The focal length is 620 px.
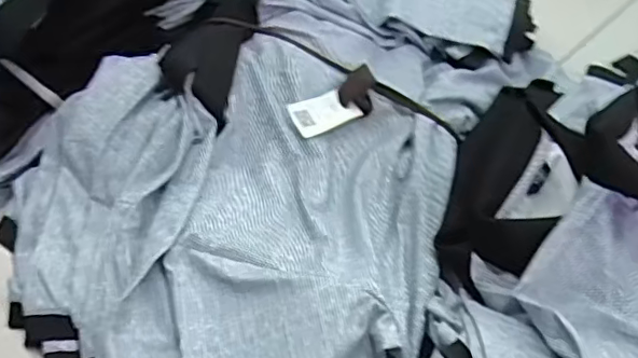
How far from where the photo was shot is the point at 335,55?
73.0 centimetres

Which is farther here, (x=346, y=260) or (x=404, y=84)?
(x=404, y=84)

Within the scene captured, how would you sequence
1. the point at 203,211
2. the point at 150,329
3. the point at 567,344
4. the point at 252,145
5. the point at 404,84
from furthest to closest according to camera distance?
the point at 404,84 > the point at 252,145 > the point at 203,211 > the point at 150,329 > the point at 567,344

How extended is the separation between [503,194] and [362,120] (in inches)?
7.47

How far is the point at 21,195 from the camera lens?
2.150 ft

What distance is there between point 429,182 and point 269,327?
224 mm

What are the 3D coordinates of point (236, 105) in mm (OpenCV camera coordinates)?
(-86, -77, 647)

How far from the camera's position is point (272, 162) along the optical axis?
2.091 ft

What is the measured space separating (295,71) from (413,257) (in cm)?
24.4

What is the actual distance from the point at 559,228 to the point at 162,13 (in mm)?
538

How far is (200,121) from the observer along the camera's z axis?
25.19 inches

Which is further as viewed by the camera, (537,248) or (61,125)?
(61,125)

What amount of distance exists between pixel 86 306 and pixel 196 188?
0.474 feet

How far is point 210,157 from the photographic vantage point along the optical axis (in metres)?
0.622

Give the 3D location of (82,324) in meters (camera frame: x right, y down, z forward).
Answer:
(-0.205, 0.126, 0.541)

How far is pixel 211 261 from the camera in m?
0.553

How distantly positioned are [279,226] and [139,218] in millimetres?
132

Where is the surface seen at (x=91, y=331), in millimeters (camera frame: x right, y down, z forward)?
(-196, 131, 535)

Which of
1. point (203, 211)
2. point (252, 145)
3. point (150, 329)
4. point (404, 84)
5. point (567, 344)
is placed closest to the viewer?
point (567, 344)

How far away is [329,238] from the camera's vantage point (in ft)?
1.861

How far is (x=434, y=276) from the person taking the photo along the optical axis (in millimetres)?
574

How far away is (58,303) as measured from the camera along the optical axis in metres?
0.553

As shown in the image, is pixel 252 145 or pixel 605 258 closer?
pixel 605 258
